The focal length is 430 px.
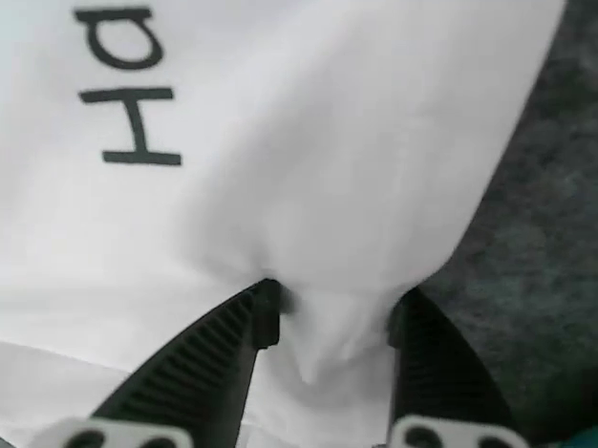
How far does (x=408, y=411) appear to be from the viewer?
82mm

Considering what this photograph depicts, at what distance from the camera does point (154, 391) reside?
3.41 inches

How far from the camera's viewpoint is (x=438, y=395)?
85 millimetres

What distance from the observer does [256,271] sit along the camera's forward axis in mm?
134

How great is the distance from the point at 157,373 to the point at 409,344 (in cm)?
5.6

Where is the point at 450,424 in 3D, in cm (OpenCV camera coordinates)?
(2.6, 3.5, 7.5)

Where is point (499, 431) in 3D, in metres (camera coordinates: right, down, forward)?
(0.035, 0.036, 0.074)

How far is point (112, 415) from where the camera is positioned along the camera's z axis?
8.0 cm

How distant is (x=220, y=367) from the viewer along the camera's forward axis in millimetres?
96

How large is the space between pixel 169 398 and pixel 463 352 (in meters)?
0.064

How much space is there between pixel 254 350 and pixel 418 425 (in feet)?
0.167

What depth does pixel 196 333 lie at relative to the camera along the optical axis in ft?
0.336

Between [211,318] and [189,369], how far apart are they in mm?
17

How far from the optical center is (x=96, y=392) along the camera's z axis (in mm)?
168
